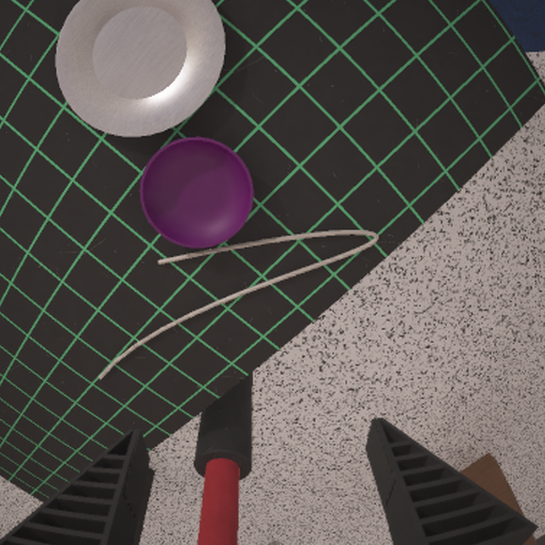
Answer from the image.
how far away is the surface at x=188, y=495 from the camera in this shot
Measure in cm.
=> 183.1 cm
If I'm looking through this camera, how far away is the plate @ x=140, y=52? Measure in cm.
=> 31.6 cm
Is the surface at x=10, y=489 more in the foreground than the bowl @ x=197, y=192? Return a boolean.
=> false
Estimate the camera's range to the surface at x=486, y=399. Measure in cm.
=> 162.2 cm
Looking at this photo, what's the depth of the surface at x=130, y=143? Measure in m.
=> 0.357 m
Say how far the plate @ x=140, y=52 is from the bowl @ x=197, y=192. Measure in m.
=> 0.154 m
